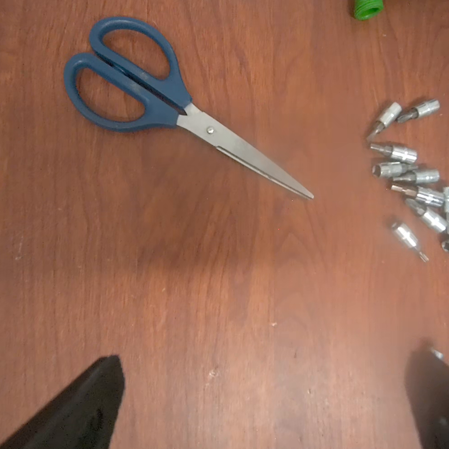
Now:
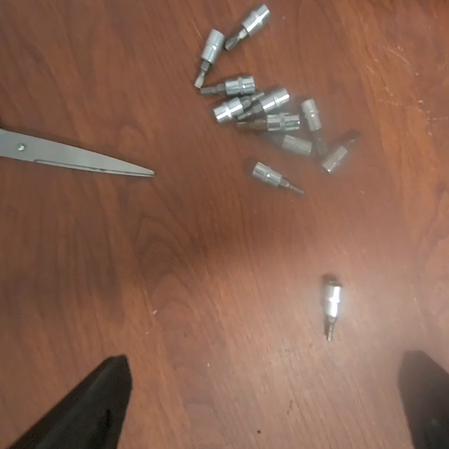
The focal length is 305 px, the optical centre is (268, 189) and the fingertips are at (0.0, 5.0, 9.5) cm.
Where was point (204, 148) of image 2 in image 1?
[356, 193]
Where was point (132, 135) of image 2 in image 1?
[300, 158]
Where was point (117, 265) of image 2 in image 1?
[254, 267]
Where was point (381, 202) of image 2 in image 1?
out of view
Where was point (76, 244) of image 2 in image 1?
[223, 235]
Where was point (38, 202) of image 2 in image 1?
[202, 184]
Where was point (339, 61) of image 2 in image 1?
out of view
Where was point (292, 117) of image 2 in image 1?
[437, 195]
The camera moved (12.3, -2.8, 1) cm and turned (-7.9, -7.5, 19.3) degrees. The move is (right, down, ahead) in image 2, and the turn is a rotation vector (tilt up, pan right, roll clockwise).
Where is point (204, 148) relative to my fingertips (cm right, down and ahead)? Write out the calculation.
Same point in image 1: (356, 193)
Lens distortion: small
Corrected for the turn = (356, 193) rotated by (7.9, 7.5, -19.3) degrees = (391, 112)
Parallax in x = 391 - 204 = 187 px
Pixels from centre = 391 - 268 = 123 px
Depth = (focal length * move right - pixels from centre * move ahead) / parallax = (305 * 12.3 - 123 * 1) / 187 = (3751.5 - 123) / 187 = 3628.5 / 187 = 19.4 cm
Right of the camera ≈ -4.1 cm
Down from the camera ≈ -2.4 cm
From the fingertips = (right, down, depth) - fingertips = (-4.1, -2.4, 19.4) - (0.0, 5.0, 9.5) = (-4.1, -7.4, 9.9) cm
Would the fingertips close on that exact spot? no
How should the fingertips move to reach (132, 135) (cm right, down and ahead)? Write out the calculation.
Same point in image 1: (300, 158)
Lens distortion: small
Corrected for the turn = (300, 158) rotated by (7.9, 7.5, -19.3) degrees = (322, 98)
Parallax in x = 322 - 132 = 190 px
Pixels from centre = 322 - 268 = 54 px
Depth = (focal length * move right - pixels from centre * move ahead) / parallax = (305 * 12.3 - 54 * 1) / 190 = (3751.5 - 54) / 190 = 3697.5 / 190 = 19.5 cm
Right of the camera ≈ -8.7 cm
Down from the camera ≈ -3.2 cm
From the fingertips = (right, down, depth) - fingertips = (-8.7, -3.2, 19.5) - (0.0, 5.0, 9.5) = (-8.7, -8.2, 10.0) cm
Would the fingertips close on that exact spot? no
